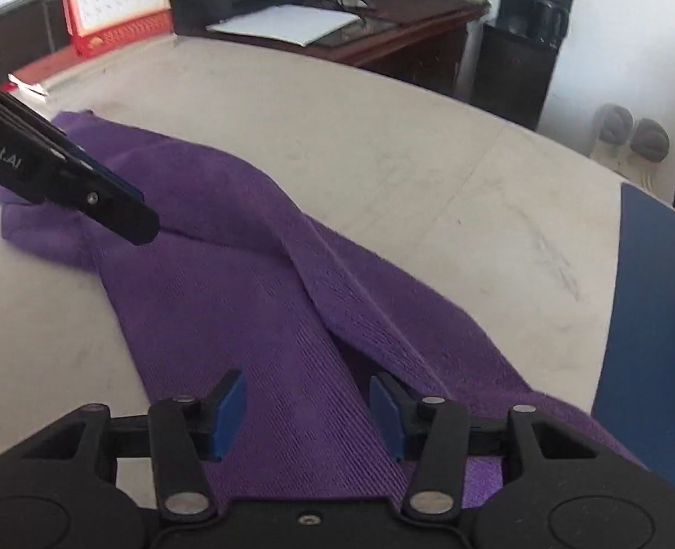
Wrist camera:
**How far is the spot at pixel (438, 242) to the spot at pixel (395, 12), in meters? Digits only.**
0.873

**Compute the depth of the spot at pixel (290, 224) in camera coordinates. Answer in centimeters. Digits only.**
23.2

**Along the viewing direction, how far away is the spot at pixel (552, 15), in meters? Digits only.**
1.111

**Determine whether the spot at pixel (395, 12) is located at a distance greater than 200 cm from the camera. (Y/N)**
N.

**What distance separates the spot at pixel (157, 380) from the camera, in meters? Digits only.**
0.177

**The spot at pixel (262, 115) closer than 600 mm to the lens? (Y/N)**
Y.

